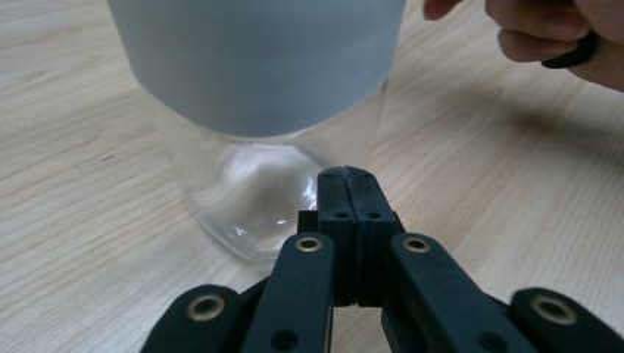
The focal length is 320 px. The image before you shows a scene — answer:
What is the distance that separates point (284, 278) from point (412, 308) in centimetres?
2.5

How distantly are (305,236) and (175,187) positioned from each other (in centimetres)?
16.9

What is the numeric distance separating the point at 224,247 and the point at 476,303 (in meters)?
0.162

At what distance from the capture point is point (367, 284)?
0.084 m

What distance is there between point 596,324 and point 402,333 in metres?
0.033

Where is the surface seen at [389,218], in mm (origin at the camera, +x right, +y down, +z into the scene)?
(20, 11, 82)

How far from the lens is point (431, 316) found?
0.054m

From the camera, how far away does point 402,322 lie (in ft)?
0.231

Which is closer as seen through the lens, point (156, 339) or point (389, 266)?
point (156, 339)

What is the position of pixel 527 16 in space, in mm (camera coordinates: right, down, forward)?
(121, -90, 178)

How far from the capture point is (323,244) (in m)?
0.074

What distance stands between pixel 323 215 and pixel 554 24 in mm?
181

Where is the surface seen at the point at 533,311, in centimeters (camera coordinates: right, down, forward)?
(3.8, 2.3, 5.5)

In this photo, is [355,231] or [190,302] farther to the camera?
[355,231]

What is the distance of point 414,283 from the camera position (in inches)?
2.40

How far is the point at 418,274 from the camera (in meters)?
0.063

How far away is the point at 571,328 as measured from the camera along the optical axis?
5.1cm

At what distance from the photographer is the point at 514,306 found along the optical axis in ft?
0.185

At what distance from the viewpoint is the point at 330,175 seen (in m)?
0.123

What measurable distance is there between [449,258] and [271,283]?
3.8 cm
